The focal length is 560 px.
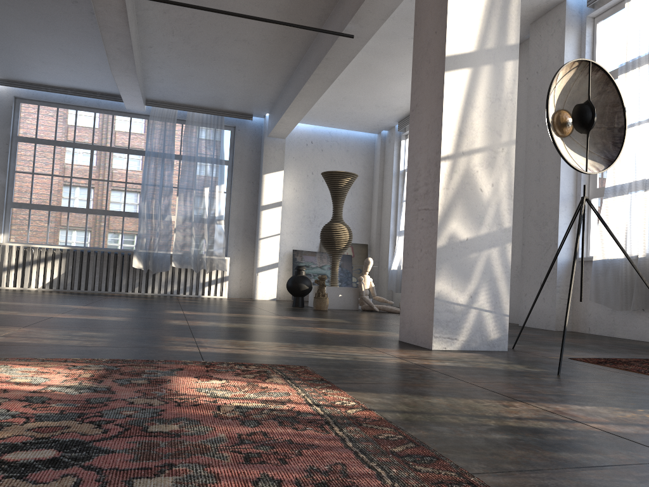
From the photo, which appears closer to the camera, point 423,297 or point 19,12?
point 423,297

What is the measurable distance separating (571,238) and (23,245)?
967 cm

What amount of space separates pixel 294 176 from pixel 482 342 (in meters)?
9.33

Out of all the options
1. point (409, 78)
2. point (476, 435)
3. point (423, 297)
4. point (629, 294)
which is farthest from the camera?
point (409, 78)

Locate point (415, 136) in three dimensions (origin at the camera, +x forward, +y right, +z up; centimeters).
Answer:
(427, 51, 91)

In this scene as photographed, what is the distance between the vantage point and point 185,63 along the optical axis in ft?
30.9

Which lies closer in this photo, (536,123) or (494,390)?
(494,390)

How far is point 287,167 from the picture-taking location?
496 inches

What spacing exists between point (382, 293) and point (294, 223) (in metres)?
2.53

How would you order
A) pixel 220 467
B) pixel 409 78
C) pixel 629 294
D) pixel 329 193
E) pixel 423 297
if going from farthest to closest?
pixel 329 193, pixel 409 78, pixel 629 294, pixel 423 297, pixel 220 467

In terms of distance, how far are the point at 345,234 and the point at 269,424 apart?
8060mm

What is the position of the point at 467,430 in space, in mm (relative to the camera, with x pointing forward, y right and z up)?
(1622, 345, -506)

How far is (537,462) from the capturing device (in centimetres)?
135

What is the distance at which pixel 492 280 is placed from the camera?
393cm

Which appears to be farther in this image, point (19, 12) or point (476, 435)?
point (19, 12)

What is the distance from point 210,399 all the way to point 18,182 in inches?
437

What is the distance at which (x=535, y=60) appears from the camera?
23.8ft

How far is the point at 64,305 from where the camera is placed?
6371 mm

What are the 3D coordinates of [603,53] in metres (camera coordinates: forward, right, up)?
(6.58, 2.99, 2.37)

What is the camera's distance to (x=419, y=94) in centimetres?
426

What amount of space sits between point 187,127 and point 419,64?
8.47 meters

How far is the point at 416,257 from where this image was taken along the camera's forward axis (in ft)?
13.5

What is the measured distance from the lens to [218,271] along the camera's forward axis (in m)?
11.7
